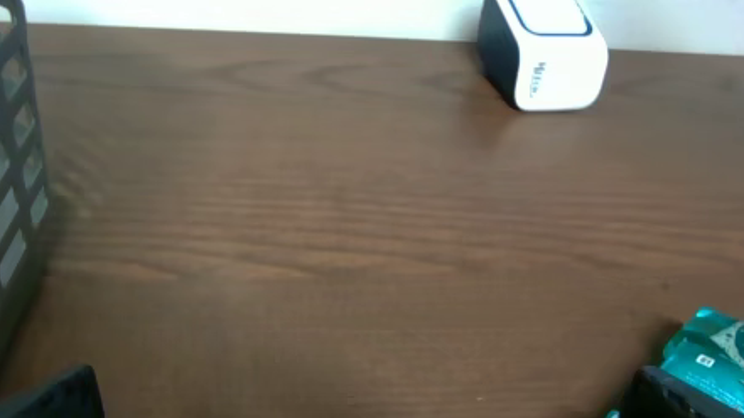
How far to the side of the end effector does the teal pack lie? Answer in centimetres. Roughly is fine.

14 right

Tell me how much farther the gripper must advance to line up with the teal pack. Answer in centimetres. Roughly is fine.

9

